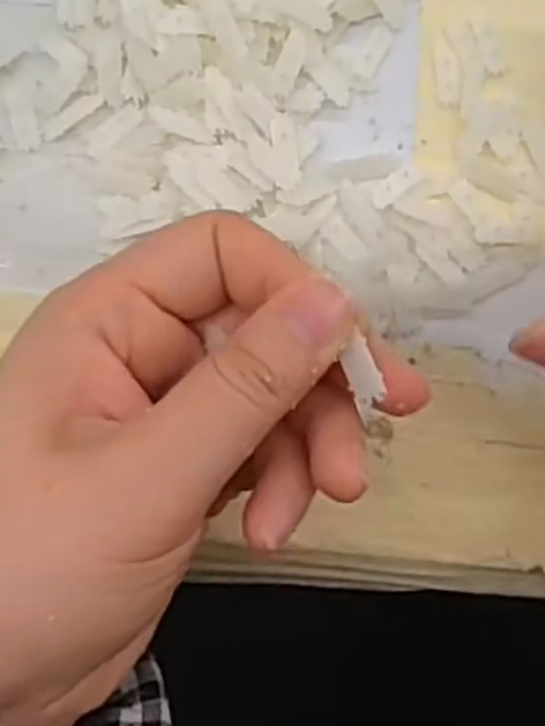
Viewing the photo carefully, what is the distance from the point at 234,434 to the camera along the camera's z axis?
6.86 inches

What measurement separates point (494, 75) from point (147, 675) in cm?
19.1

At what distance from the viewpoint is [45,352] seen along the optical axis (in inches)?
7.23

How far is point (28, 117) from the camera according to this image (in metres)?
0.255

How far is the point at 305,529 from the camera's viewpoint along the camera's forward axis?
0.812 ft

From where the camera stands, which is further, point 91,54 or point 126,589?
point 91,54

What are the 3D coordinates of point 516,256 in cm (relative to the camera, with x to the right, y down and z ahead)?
(7.1, -3.1, 24.6)

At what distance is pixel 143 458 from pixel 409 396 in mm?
58

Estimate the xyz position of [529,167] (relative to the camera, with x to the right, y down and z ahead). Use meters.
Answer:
(0.076, -0.057, 0.247)

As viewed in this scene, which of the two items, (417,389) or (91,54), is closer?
(417,389)

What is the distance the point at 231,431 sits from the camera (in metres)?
0.174

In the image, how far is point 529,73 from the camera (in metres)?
0.250

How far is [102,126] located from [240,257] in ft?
0.272

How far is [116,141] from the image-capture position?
0.823ft

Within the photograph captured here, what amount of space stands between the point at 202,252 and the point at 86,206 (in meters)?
0.070

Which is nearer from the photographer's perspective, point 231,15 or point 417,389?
point 417,389

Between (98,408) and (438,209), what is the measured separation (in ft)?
0.381

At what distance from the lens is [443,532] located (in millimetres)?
246

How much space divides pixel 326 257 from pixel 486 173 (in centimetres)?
5.4

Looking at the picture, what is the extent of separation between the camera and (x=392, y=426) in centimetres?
24.8

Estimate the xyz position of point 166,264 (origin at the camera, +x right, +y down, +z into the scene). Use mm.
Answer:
(-23, -22, 195)
